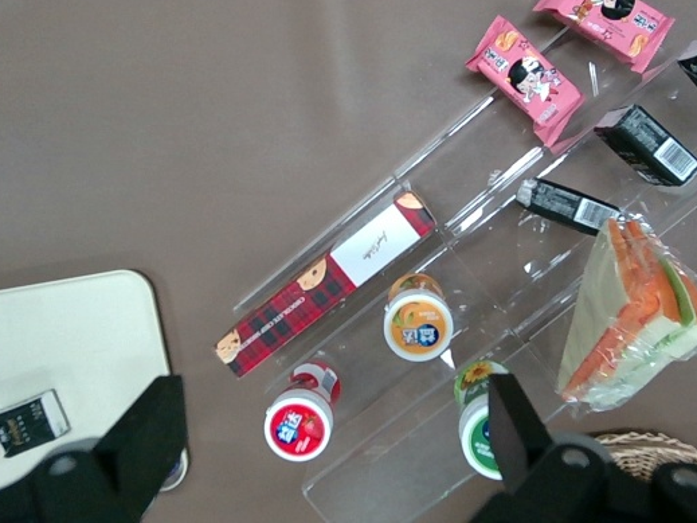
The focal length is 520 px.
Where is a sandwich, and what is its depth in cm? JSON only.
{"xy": [637, 315], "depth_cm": 32.3}
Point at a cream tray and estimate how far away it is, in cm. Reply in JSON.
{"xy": [46, 328], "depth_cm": 61.0}
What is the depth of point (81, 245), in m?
0.603
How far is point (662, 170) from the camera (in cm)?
41.4
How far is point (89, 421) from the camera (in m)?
0.615
